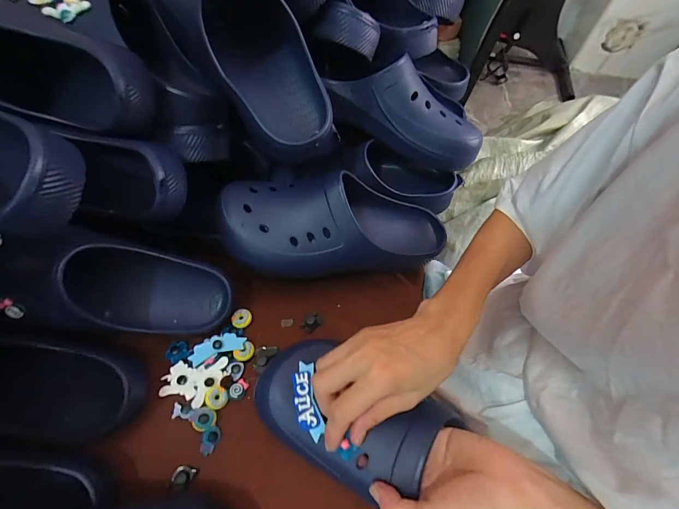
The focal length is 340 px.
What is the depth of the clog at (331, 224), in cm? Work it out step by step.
Opposite edges: (219, 234), (434, 214)
Physical size ~ 26.7 cm
Apparent size = sqrt((434 - 219)**2 + (234 - 214)**2) = 216 px
Distance from the camera = focal length * physical size / apparent size = 340 * 26.7 / 216 = 42.0 cm
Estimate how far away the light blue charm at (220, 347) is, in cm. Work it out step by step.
Opposite edges: (187, 358), (245, 337)
Physical size ~ 7.1 cm
Apparent size = sqrt((245 - 187)**2 + (358 - 337)**2) = 62 px
Distance from the camera = focal length * physical size / apparent size = 340 * 7.1 / 62 = 38.9 cm
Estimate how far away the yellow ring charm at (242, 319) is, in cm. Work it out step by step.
Opposite edges: (230, 318), (252, 318)
Physical size ~ 2.7 cm
Apparent size = 252 - 230 = 22 px
Distance from the camera = focal length * physical size / apparent size = 340 * 2.7 / 22 = 41.7 cm
